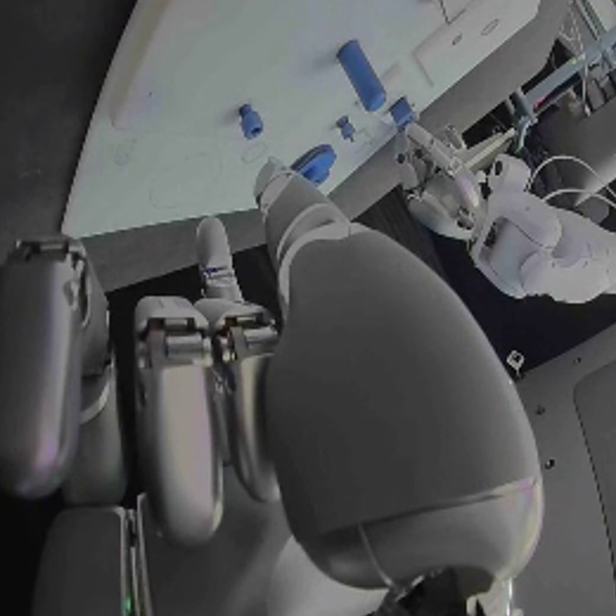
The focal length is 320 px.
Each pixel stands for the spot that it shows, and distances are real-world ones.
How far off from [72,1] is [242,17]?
7.3 cm

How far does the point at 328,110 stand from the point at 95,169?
0.631 feet

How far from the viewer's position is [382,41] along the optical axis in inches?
7.83

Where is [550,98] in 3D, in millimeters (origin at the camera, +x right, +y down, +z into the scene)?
(1175, -765, 1125)

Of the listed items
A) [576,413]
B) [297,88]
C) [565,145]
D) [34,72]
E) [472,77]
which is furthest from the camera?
[576,413]

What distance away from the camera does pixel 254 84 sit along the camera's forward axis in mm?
158

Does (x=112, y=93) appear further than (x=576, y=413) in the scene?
No

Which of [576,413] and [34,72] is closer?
[34,72]

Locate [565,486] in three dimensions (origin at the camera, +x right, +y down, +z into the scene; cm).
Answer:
(143.9, 84.5, 137.6)

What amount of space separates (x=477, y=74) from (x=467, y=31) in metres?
0.19

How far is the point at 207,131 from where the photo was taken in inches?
6.75

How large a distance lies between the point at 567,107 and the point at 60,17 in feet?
5.91

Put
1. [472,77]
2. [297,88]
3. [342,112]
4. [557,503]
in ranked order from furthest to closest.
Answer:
[557,503]
[472,77]
[342,112]
[297,88]

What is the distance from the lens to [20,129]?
10.5cm

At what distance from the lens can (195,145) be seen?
196 millimetres

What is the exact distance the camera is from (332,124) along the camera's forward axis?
0.29 metres

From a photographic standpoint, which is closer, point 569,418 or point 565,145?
point 565,145

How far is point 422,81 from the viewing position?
0.30 m

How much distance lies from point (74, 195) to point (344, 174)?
0.37 metres

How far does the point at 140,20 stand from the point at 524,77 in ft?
2.39

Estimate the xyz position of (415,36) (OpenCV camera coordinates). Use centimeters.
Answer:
(9.2, -17.8, 21.7)

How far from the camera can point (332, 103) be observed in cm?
25.1

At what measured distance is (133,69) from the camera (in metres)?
0.11
